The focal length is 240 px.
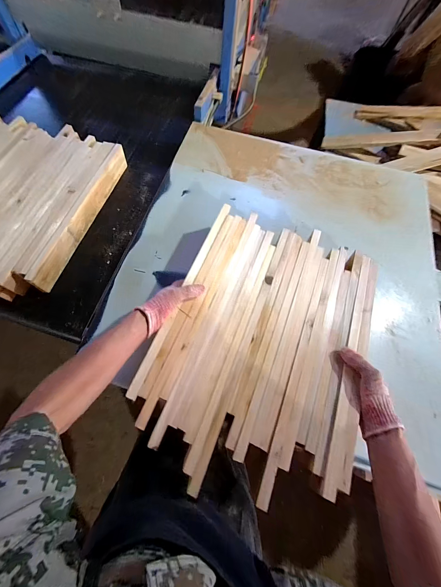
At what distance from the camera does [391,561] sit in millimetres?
366

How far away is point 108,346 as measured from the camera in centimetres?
40.3

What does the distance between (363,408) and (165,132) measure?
3.292 ft

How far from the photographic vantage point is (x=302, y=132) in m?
2.049

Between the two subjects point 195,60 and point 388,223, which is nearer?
point 388,223

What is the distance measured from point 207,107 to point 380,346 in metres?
0.971

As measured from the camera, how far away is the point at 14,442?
26.3cm

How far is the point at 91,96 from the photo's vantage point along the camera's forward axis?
935mm

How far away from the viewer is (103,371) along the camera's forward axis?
0.398m

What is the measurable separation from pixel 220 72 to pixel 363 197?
0.702 meters

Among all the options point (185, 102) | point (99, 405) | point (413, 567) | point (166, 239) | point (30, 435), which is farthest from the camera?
point (99, 405)

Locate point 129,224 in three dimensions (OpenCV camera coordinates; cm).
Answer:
(-27.5, -20.7, 68.7)

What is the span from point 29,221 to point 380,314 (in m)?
0.925

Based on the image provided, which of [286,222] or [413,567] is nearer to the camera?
[413,567]

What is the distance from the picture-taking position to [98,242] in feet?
2.133

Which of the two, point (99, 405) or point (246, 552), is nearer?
point (246, 552)

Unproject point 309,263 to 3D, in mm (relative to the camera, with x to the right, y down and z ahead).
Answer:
(210, -73, 585)

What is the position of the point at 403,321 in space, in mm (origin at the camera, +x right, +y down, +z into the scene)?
(451, 68, 623)

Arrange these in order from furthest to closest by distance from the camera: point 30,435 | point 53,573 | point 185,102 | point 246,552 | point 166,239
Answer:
1. point 185,102
2. point 166,239
3. point 246,552
4. point 30,435
5. point 53,573

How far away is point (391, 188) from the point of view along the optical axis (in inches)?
31.33

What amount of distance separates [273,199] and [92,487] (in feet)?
5.108

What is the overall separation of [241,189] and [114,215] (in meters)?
0.406

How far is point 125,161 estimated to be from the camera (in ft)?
2.453
